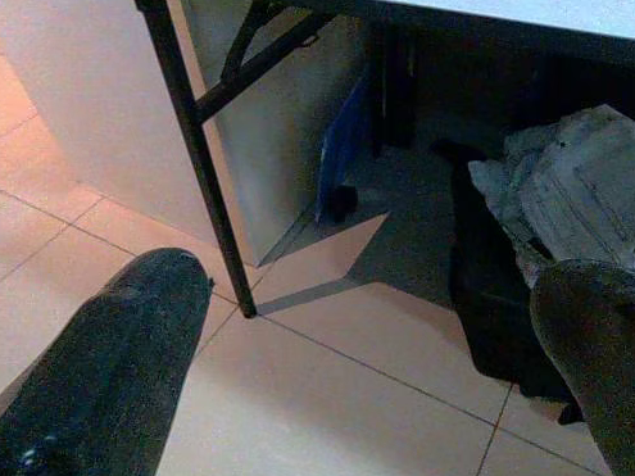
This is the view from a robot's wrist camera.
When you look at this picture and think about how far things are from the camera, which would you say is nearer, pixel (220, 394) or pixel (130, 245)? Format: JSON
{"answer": "pixel (220, 394)"}
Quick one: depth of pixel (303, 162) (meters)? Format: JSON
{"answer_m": 1.056}
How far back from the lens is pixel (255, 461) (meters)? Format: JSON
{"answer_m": 0.821}
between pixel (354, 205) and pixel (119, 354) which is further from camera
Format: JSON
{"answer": "pixel (354, 205)"}
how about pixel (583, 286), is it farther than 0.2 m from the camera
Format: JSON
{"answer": false}
